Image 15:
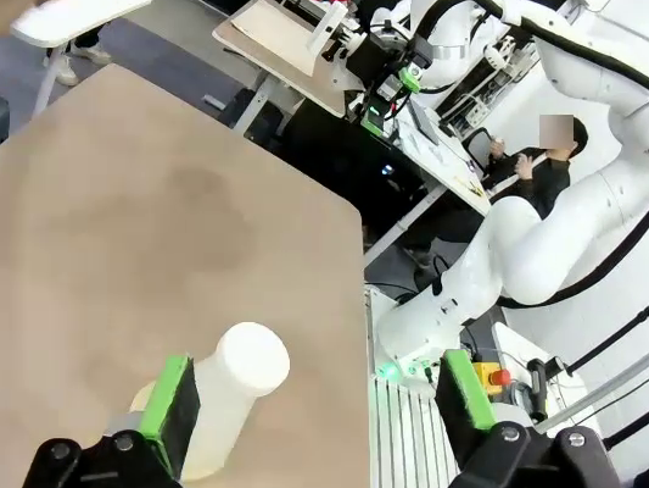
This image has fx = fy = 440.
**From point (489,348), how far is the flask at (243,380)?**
97.1 cm

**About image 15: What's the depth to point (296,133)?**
248.0 cm

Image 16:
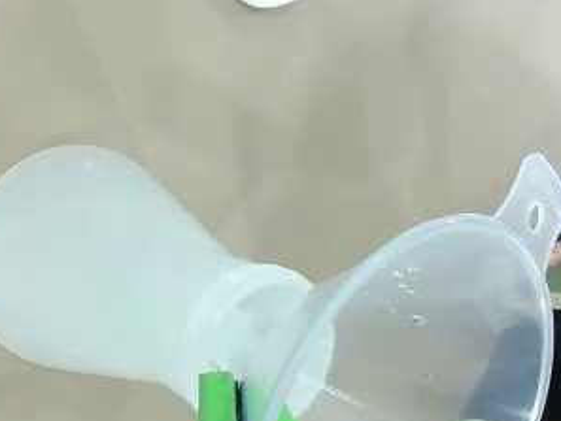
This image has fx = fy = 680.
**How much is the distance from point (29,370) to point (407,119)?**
27.8 cm

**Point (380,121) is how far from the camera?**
42.5 cm

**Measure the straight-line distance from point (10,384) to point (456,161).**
32.7 cm

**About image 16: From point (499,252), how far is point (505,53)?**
37.7 cm

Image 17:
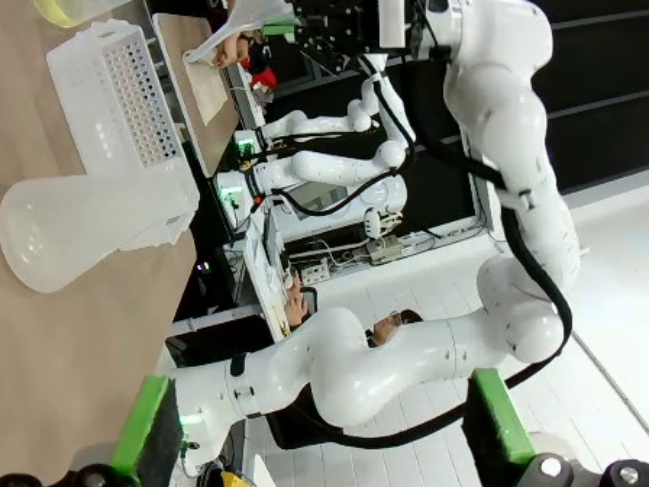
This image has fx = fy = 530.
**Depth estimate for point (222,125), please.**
223.2 cm

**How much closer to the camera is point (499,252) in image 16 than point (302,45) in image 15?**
183.6 cm

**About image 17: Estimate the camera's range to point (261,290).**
201.9 cm

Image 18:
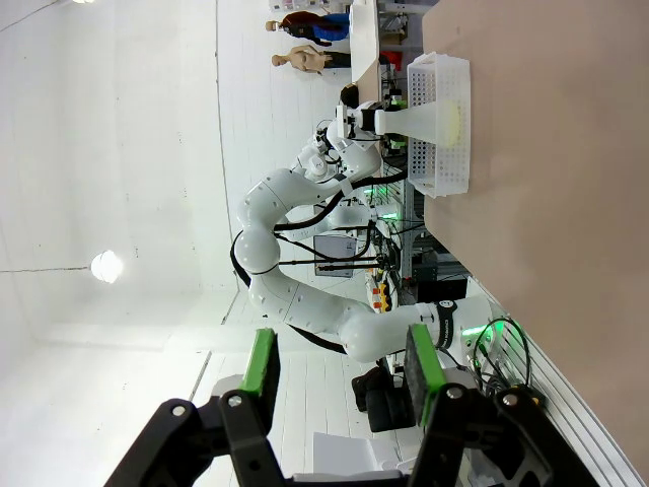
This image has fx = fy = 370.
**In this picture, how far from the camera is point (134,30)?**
343.4 cm

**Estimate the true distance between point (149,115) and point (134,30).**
114.5 cm

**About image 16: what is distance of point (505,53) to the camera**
49.6 cm

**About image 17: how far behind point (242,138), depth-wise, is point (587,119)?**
218.6 cm

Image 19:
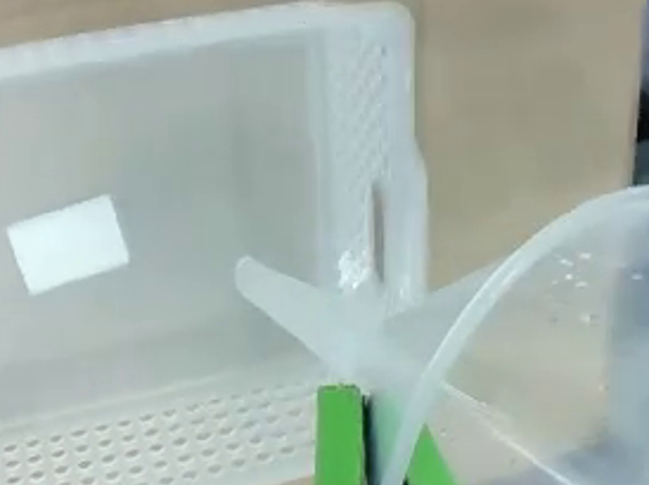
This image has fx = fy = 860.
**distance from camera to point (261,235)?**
42.1 cm

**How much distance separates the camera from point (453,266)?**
46.9 cm

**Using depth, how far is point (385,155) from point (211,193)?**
9.2 cm

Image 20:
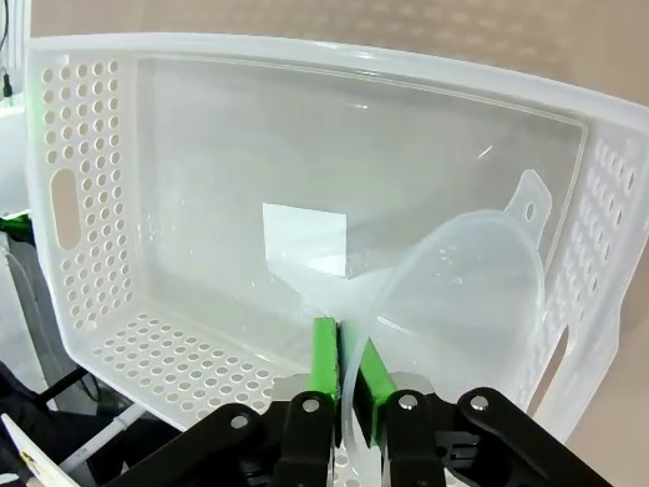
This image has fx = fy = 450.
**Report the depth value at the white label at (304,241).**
25.0 cm

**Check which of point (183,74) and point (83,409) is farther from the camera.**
point (83,409)

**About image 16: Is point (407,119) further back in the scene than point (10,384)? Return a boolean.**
true

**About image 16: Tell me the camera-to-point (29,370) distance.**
30.7 cm

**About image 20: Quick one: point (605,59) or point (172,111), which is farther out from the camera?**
point (172,111)

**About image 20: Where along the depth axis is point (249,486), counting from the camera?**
9.7 cm

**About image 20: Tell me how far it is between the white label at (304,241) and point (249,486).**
16.4 cm

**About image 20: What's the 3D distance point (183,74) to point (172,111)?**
2.5 cm

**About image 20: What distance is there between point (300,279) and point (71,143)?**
16.1 cm

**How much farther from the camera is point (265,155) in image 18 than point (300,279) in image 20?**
385.1 cm

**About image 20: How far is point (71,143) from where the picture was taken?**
23.6 cm

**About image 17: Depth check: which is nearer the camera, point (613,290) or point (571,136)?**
point (613,290)

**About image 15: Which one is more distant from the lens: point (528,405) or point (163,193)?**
point (528,405)

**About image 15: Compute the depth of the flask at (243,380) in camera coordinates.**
27.5 cm

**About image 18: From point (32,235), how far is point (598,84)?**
527.7 cm

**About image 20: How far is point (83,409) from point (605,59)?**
291.3 cm

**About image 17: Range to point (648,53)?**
449.4 cm

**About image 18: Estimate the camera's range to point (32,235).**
362.2 cm

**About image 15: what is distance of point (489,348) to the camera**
109.1 cm

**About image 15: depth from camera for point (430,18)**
51.3 cm

